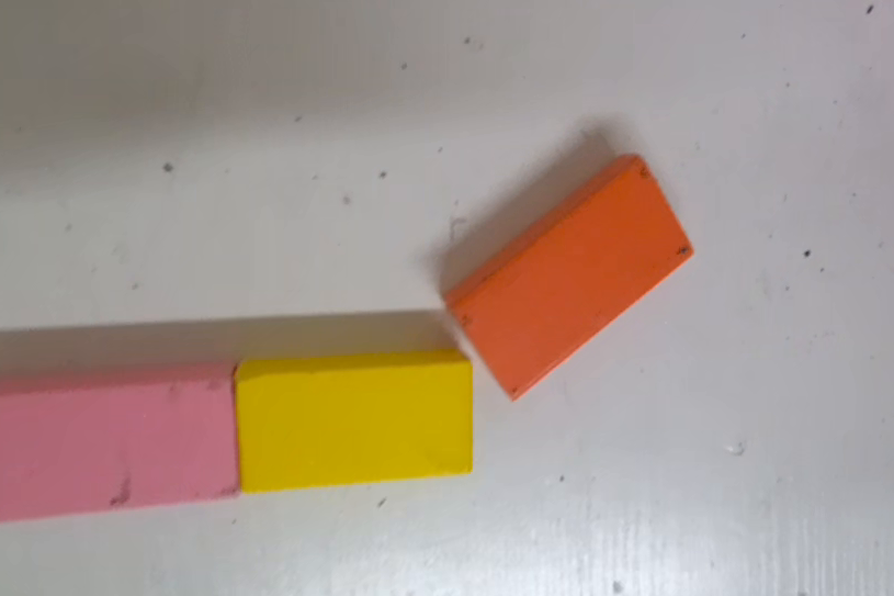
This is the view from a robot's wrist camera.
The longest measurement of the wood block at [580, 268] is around 59 millimeters.
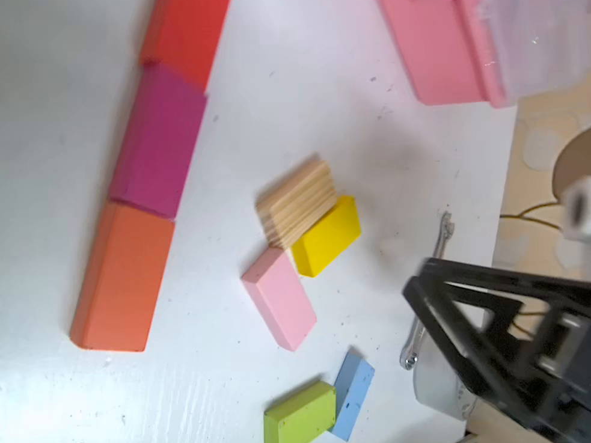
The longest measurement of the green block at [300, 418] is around 60 millimeters.
